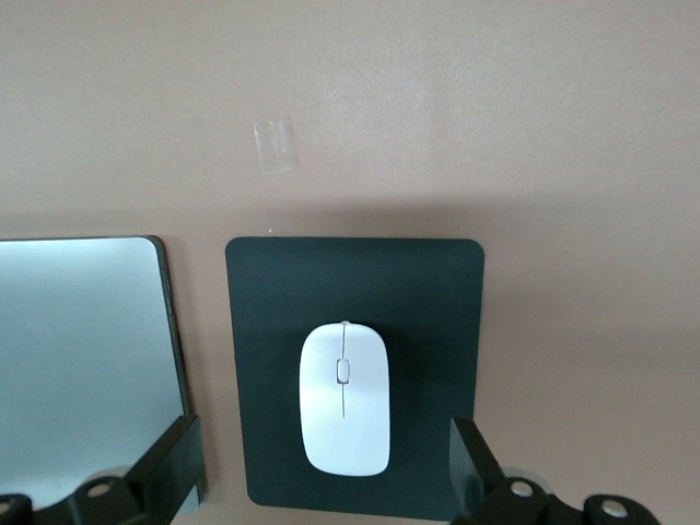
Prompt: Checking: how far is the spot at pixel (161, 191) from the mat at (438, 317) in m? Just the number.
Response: 0.194

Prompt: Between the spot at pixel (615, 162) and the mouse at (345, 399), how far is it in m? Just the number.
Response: 0.210

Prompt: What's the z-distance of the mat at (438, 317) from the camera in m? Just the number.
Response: 0.268

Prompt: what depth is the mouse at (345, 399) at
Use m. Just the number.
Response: 0.266

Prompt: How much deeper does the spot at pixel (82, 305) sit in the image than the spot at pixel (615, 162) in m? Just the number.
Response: 0.050

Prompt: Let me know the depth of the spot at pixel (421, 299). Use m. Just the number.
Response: 0.267

